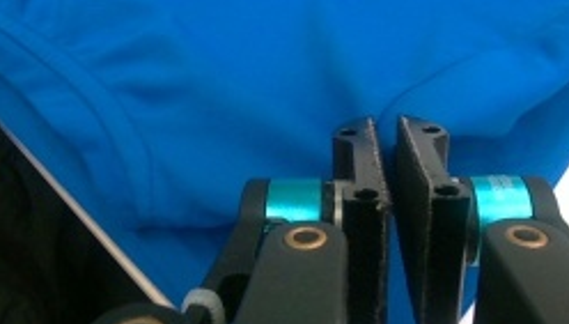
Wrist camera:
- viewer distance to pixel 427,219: 86 mm
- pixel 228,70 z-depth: 186 mm
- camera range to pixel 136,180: 170 mm
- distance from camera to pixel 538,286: 60 mm
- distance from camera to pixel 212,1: 204 mm
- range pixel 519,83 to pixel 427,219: 107 mm
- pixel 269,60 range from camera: 188 mm
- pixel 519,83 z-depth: 168 mm
